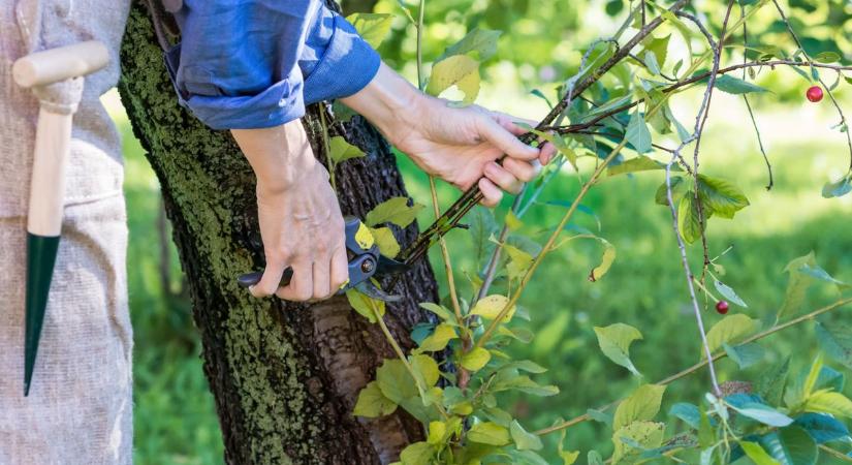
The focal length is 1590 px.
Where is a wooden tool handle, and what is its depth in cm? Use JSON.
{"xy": [60, 64], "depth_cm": 153.0}
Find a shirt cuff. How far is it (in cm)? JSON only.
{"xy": [251, 107], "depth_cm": 156.4}
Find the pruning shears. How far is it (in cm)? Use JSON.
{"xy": [358, 264], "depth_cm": 177.5}
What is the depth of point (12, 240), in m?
1.611
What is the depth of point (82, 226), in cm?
164.7
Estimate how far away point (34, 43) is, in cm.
155.8
